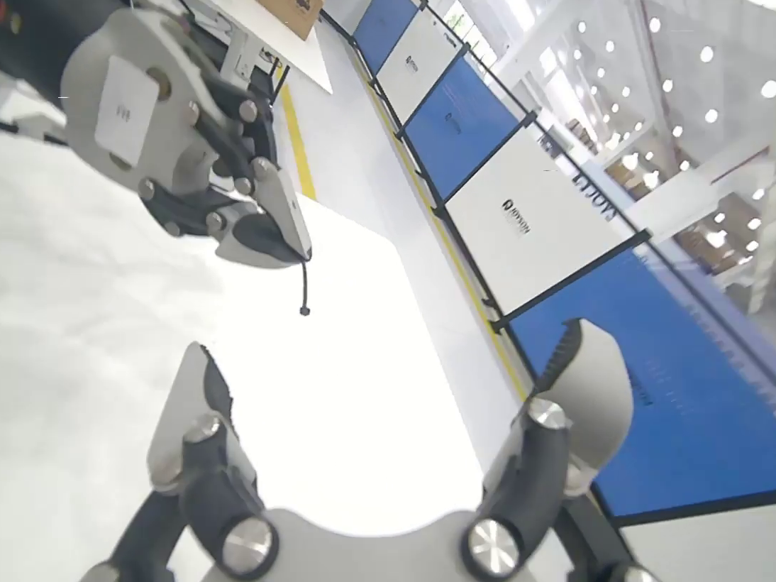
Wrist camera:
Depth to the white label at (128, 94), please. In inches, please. 7
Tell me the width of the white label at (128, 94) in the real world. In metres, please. 0.03
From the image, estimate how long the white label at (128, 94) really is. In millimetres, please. 52
